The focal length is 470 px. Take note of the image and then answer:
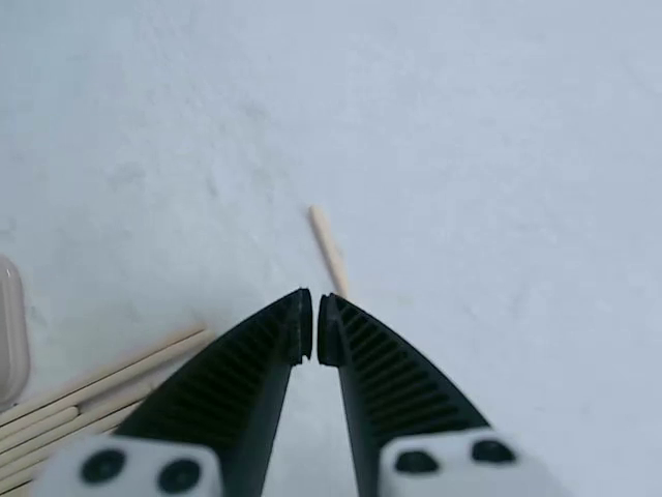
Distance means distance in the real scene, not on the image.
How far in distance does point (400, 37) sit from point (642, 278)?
0.144 m

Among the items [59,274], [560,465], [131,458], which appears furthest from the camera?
[59,274]

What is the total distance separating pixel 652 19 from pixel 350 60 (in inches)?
5.10

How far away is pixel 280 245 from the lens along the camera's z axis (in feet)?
0.692

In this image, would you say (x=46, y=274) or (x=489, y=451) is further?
(x=46, y=274)

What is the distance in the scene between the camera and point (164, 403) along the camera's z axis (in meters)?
0.091

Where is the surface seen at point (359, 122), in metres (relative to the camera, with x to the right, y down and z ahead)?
(0.015, -0.053, 0.212)

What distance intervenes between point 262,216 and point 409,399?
13.5cm

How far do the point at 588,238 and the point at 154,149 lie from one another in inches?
7.71

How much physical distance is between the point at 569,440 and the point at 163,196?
0.202 meters

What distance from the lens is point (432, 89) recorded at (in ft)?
0.684

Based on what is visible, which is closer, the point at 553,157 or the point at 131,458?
the point at 131,458

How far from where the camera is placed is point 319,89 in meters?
0.216

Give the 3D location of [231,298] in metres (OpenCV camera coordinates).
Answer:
(-0.042, 0.026, 0.211)

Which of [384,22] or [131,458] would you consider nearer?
[131,458]

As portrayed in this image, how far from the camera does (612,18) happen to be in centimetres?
20.0

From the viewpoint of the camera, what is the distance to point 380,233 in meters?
0.206

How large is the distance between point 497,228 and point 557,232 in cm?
2.4

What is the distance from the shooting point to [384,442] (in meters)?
0.083

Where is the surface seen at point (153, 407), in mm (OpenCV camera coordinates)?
(-33, 32, 90)

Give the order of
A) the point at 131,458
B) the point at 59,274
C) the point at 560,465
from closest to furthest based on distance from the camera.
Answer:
the point at 131,458
the point at 560,465
the point at 59,274

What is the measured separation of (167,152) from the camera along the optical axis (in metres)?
0.222

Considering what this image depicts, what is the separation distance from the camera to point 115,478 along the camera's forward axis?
72mm
